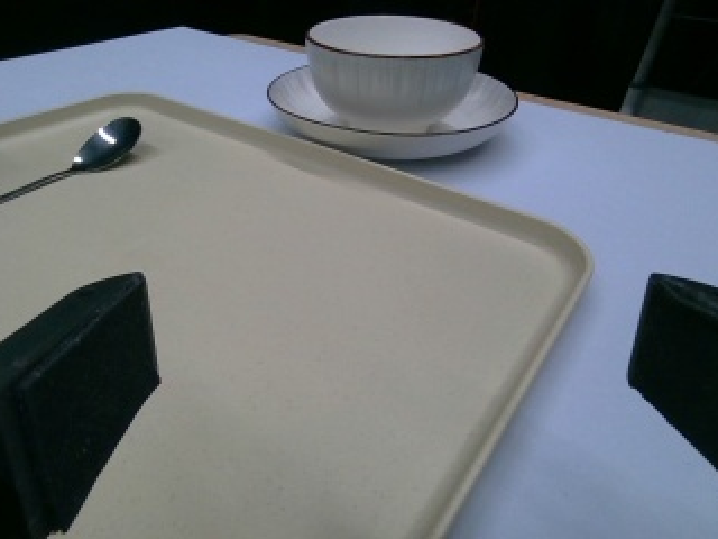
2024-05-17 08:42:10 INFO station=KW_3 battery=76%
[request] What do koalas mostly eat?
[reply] Koalas mostly eat eucalyptus leaves.
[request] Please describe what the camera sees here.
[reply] A beige tray with a metal spoon on it rests on a pale tabletop. Behind the tray is a white bowl-shaped cup with a dark rim, sitting on a matching saucer. Two dark gripper fingers reach in from the left and right edges, and the background is dark.
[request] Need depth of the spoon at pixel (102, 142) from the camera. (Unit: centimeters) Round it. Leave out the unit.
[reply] 30
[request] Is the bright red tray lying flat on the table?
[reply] The tray is beige, not red.
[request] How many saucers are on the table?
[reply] There is one saucer on the table.
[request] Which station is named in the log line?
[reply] KW_3
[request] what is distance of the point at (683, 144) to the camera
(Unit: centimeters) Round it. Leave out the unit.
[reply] 37
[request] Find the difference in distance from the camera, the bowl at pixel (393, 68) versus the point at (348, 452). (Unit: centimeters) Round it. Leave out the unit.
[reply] 12
